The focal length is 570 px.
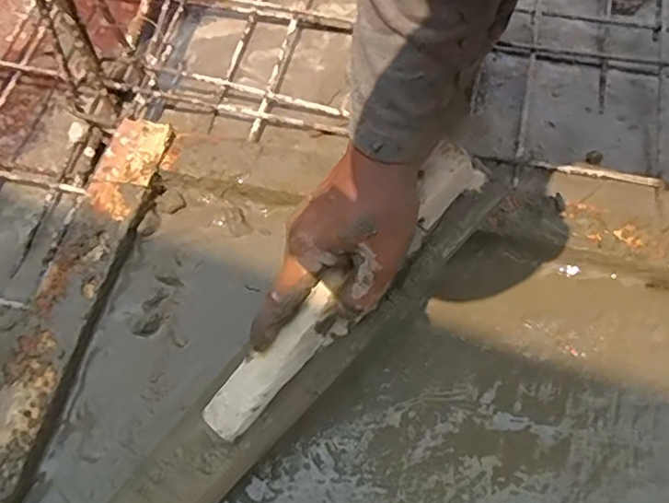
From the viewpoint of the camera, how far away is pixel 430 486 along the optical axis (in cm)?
45.0

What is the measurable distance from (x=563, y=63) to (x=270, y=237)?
0.440 metres

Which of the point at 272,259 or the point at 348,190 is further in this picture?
the point at 272,259

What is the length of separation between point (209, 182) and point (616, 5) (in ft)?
1.939

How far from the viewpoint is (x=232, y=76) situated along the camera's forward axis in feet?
2.439

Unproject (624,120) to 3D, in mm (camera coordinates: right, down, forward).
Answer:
(344, -155, 662)

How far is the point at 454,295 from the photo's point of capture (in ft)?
1.727

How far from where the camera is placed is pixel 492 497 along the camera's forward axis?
44.2 cm

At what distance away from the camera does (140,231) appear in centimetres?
58.4

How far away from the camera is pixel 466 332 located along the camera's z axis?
506mm

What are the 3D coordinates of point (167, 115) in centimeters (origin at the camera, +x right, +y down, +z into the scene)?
(-21.1, -17.3, 74.2)

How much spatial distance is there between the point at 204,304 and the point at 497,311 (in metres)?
0.272

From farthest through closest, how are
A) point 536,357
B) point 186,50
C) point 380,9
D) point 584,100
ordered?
point 186,50
point 584,100
point 536,357
point 380,9

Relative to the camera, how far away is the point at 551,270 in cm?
52.7

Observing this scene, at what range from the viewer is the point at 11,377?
1.644 ft

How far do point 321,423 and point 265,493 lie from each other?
0.230 ft

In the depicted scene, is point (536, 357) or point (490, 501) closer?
point (490, 501)

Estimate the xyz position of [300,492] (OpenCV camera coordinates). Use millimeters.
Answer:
(-27, 195, 459)

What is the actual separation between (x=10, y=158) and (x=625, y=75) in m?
0.773

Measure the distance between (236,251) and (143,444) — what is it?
0.626 feet

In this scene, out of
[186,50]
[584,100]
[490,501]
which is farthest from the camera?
[186,50]

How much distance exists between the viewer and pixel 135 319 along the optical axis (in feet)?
1.773

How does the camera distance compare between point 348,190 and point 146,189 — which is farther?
point 146,189
